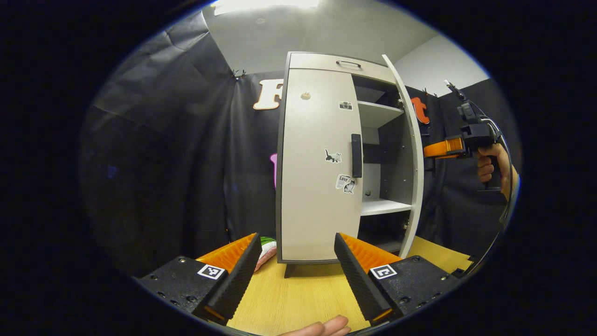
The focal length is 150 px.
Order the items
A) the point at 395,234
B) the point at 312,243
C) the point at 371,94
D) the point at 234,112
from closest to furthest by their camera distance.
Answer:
the point at 312,243 < the point at 395,234 < the point at 371,94 < the point at 234,112

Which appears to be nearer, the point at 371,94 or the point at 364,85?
the point at 364,85

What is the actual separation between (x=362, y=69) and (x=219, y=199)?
1.101 meters

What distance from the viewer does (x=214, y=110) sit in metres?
0.695

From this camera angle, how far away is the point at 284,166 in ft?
1.441

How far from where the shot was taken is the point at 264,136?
87.4 centimetres

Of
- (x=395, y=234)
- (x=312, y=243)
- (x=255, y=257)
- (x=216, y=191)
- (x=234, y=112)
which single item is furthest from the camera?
(x=234, y=112)

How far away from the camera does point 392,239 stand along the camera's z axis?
20.58 inches

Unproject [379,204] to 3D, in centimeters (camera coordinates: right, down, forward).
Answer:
(35.5, 16.8, 56.9)

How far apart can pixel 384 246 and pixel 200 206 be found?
0.894 metres

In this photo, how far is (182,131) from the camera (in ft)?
1.531

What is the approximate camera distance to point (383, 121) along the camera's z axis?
2.059 ft

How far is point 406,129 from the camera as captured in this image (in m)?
0.477

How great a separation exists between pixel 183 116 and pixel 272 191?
2.205 feet

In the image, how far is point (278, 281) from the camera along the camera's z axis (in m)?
0.442

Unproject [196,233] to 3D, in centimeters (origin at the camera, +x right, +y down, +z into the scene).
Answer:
(-51.4, 36.1, 55.7)

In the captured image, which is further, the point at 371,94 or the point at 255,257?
the point at 371,94

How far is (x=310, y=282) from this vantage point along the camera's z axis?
43.9 cm

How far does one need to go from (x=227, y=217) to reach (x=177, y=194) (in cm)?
48.5

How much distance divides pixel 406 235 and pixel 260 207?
0.808 metres

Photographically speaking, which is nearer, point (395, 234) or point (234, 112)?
point (395, 234)

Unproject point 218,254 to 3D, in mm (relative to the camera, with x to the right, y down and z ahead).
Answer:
(-64, 76, 88)

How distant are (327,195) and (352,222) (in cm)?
13.6
